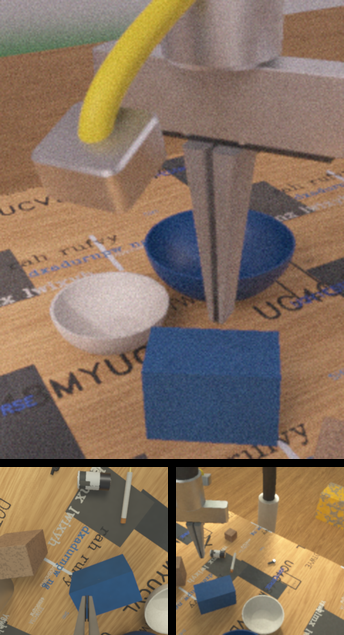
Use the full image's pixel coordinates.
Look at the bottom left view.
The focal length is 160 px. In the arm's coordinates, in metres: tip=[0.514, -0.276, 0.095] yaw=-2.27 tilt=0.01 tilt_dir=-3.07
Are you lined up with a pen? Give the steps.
Pen: at (127, 495)
Where the gripper would land: (86, 552)
Error right in the picture ≈ 0.066 m
Error up in the picture ≈ 0.105 m
Picture right, in the arm's axes = (cos(yaw), sin(yaw)) = (cos(-2.27), sin(-2.27)) = (-0.644, -0.765)
Picture up, in the arm's axes = (-sin(yaw), cos(yaw)) = (0.765, -0.644)
Move = error right × picture right + error up × picture up = 0.066 × (-0.644, -0.765) + 0.105 × (0.765, -0.644) = (0.038, -0.118) m
Target = tip + move = (0.514, -0.276) + (0.038, -0.118) = (0.552, -0.394) m
Distance to move = √(0.038² + (-0.118)²) = 0.124 m
Lined up (within 0.02 m)? 0.124 ≥ 0.02, so no
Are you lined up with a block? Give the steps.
Block: at (105, 585)
Where the gripper would land: (86, 552)
Error right in the picture ≈ 0.030 m
Error up in the picture ≈ -0.027 m
Picture right, in the arm's axes = (cos(yaw), sin(yaw)) = (cos(-2.27), sin(-2.27)) = (-0.644, -0.765)
Picture up, in the arm's axes = (-sin(yaw), cos(yaw)) = (0.765, -0.644)
Move = error right × picture right + error up × picture up = 0.030 × (-0.644, -0.765) + (-0.027) × (0.765, -0.644) = (-0.040, -0.006) m
Target = tip + move = (0.514, -0.276) + (-0.040, -0.006) = (0.474, -0.282) m
Distance to move = √((-0.040)² + (-0.006)²) = 0.040 m
Lined up (within 0.02 m)? 0.040 ≥ 0.02, so no
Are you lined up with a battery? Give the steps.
Battery: at (93, 480)
Where the gripper would land: (86, 552)
Error right in the picture ≈ 0.010 m
Error up in the picture ≈ 0.125 m
Picture right, in the arm's axes = (cos(yaw), sin(yaw)) = (cos(-2.27), sin(-2.27)) = (-0.644, -0.765)
Picture up, in the arm's axes = (-sin(yaw), cos(yaw)) = (0.765, -0.644)
Move = error right × picture right + error up × picture up = 0.010 × (-0.644, -0.765) + 0.125 × (0.765, -0.644) = (0.089, -0.088) m
Target = tip + move = (0.514, -0.276) + (0.089, -0.088) = (0.603, -0.364) m
Distance to move = √(0.089² + (-0.088)²) = 0.125 m
Lined up (within 0.02 m)? 0.125 ≥ 0.02, so no
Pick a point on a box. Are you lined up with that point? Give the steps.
Box: at (12, 555)
Where the gripper would land: (86, 552)
Error right in the picture ≈ -0.097 m
Error up in the picture ≈ 0.030 m
Picture right, in the arm's axes = (cos(yaw), sin(yaw)) = (cos(-2.27), sin(-2.27)) = (-0.644, -0.765)
Picture up, in the arm's axes = (-sin(yaw), cos(yaw)) = (0.765, -0.644)
Move = error right × picture right + error up × picture up = -0.097 × (-0.644, -0.765) + 0.030 × (0.765, -0.644) = (0.085, 0.055) m
Target = tip + move = (0.514, -0.276) + (0.085, 0.055) = (0.599, -0.221) m
Distance to move = √(0.085² + 0.055²) = 0.101 m
Lined up (within 0.02 m)? 0.101 ≥ 0.02, so no
